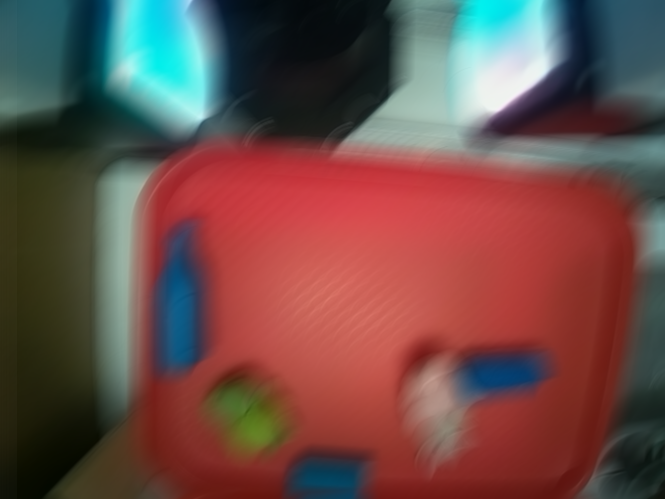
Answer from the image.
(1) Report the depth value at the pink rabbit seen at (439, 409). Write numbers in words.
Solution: two hundred sixty-five millimetres
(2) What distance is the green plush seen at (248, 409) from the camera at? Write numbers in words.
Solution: two hundred sixty-four millimetres
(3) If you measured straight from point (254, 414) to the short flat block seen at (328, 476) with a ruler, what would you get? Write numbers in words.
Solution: eighty-eight millimetres
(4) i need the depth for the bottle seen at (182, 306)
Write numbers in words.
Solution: two hundred fifty-two millimetres
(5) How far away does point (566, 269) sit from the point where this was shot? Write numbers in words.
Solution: two hundred eighty-eight millimetres
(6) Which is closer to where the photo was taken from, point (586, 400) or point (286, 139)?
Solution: point (286, 139)
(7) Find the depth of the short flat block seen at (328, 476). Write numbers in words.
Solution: two hundred eighty-two millimetres
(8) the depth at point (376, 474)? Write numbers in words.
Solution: two hundred ninety-four millimetres
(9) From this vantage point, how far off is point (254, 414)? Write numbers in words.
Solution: two hundred sixty-five millimetres
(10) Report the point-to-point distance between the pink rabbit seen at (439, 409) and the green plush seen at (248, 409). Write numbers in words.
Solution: one hundred fifty millimetres
